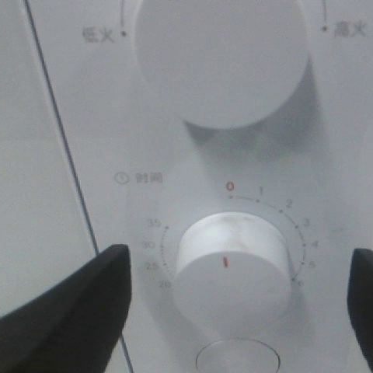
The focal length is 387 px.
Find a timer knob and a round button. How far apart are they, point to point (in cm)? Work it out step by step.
Timer knob: at (235, 276), depth ≈ 11.5 cm
Round button: at (237, 358), depth ≈ 16.3 cm
Difference in the image plane ≈ 4.7 cm
Depth difference = 16.3 − 11.5 = 4.8 cm
Total distance = √(difference in the image plane² + depth difference²) = √(4.7² + 4.8²) = 6.7 cm
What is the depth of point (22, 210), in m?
0.122
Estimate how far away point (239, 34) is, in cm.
8.0
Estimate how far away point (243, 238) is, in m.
0.114
